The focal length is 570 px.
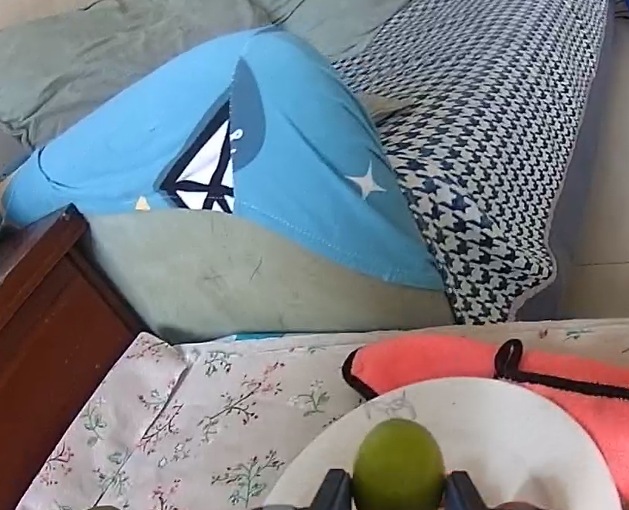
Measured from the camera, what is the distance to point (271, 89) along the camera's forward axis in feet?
1.163

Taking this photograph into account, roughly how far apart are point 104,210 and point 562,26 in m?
0.823

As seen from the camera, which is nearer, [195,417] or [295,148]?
[295,148]

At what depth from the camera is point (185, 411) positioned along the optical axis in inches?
18.96

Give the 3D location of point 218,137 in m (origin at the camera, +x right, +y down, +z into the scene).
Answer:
(-0.066, -0.081, 0.385)

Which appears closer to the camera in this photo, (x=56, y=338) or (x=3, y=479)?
(x=3, y=479)

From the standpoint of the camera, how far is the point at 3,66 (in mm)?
740

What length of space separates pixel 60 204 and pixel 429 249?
0.358 m

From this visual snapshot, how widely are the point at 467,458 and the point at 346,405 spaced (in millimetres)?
122

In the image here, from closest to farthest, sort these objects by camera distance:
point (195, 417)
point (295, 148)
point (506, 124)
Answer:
point (295, 148), point (195, 417), point (506, 124)

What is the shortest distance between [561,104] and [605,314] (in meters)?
0.330

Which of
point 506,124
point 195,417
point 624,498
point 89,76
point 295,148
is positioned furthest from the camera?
point 89,76

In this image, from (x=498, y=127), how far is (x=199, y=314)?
375 millimetres

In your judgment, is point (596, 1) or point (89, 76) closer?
point (89, 76)

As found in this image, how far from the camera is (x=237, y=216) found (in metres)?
0.418

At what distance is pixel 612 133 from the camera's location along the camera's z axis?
1.111 metres

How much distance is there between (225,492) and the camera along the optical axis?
37.1 cm

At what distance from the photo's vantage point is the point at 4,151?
0.836 meters

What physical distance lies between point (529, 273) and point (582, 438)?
0.329 m

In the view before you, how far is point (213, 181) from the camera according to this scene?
412 millimetres

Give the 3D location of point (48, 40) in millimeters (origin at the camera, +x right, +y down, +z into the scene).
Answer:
(-425, -351, 801)

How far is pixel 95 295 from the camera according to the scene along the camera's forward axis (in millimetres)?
551

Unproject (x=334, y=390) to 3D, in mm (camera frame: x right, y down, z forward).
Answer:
(14, 97, 404)
